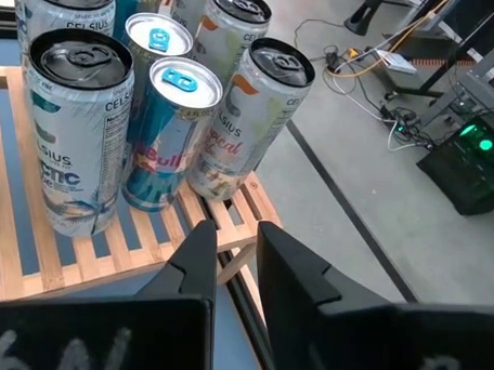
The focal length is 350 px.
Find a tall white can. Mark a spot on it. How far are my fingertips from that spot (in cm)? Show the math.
Where the fingertips would meet: pixel (244, 236), depth: about 10.9 cm
Tall white can: pixel (272, 81), depth: about 24.3 cm
Forward = object depth - fingertip depth = 24.3 - 10.9 = 13.4 cm
Right of the fingertips: about 3.2 cm
Down from the fingertips: about -8.5 cm
Straight-line distance = sqrt(forward^2 + right^2 + down^2) = sqrt(13.4^2 + 3.2^2 + (-8.5)^2) = 16.2 cm
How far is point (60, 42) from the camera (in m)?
0.191
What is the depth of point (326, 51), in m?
2.974
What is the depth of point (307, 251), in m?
0.082
